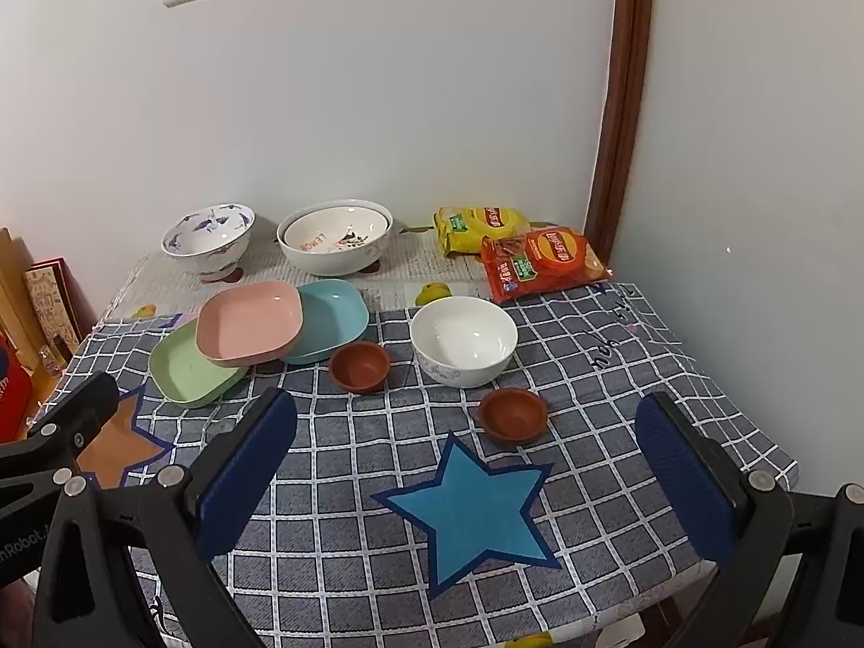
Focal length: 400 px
is the white bowl at (464, 339) thinner than 9 cm across
Nope
How much is the distance from the green plate at (187, 379) to the pink plate at (248, 324)?
11.7 cm
Let me know the depth of the pink plate at (248, 324).
46.5 cm
From this vantage point, how far off is the green plate at (187, 379)?
41.3 cm
What depth does the camera see the white bowl at (464, 339) at?
49.4 cm
